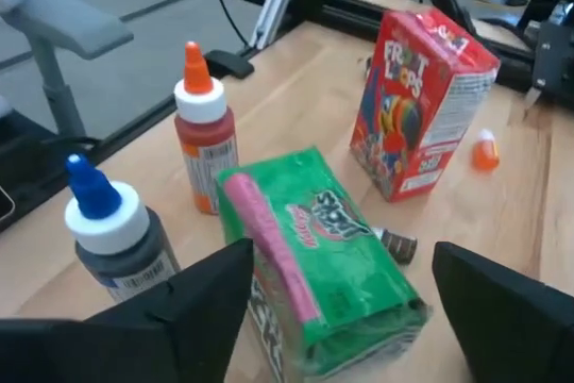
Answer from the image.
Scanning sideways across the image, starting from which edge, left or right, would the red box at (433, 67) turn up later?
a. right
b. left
b
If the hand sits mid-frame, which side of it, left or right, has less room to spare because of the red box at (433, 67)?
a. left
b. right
b
